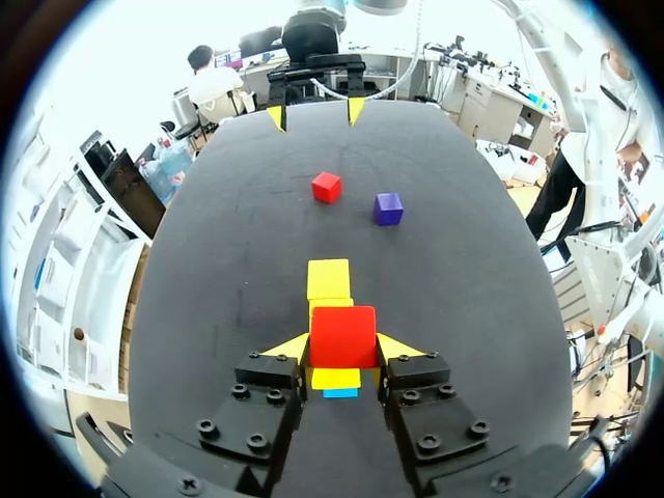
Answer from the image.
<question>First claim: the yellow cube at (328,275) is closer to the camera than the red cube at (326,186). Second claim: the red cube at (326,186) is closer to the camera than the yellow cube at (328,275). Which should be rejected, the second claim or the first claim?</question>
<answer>the second claim</answer>
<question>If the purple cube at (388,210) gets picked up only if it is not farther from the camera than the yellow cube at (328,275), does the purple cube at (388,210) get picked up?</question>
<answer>no</answer>
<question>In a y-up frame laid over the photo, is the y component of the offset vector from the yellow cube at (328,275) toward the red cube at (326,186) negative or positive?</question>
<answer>positive</answer>
